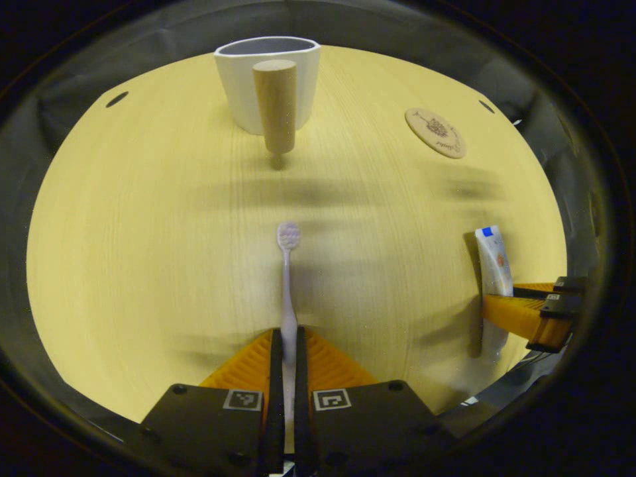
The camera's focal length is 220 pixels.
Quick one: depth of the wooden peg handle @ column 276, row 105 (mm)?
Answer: Close to 87 millimeters.
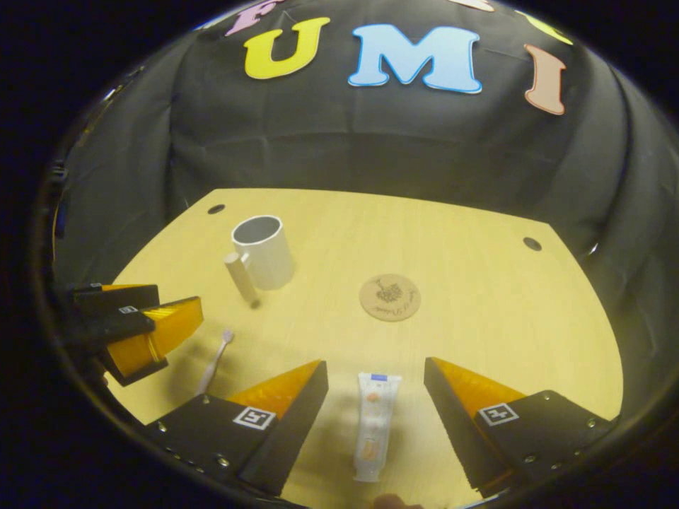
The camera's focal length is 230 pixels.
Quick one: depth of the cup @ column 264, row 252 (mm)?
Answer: Close to 291 millimeters.
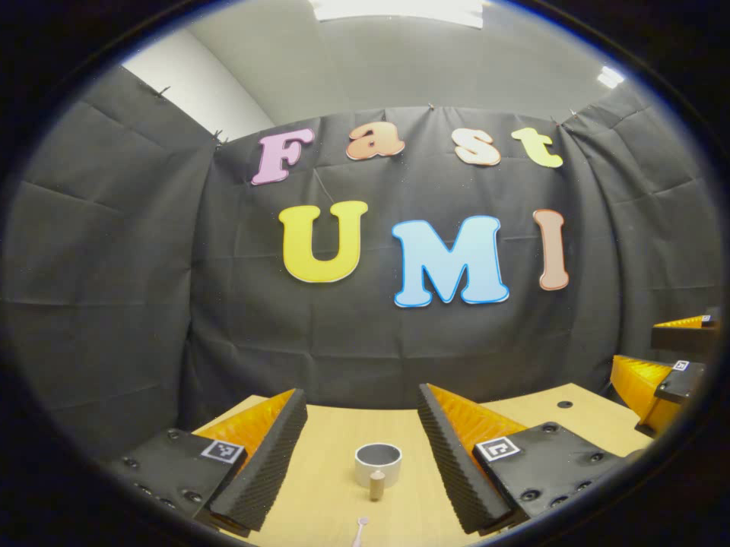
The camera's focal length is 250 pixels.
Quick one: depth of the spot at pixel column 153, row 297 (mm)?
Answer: Close to 714 millimeters.
